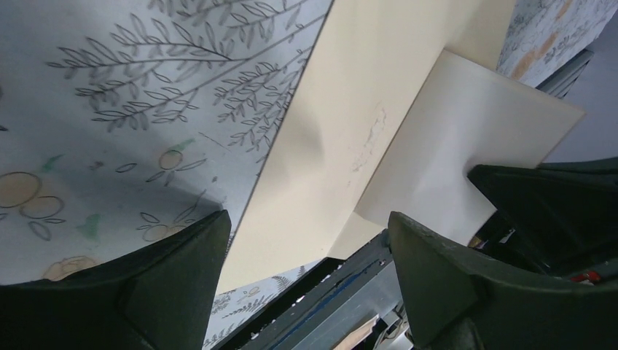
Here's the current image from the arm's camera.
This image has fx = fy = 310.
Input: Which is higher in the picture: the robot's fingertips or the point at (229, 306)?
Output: The robot's fingertips
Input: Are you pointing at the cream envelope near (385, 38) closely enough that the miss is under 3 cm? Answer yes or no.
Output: No
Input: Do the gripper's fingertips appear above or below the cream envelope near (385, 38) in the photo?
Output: Below
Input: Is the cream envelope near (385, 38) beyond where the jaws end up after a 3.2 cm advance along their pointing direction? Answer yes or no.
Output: Yes
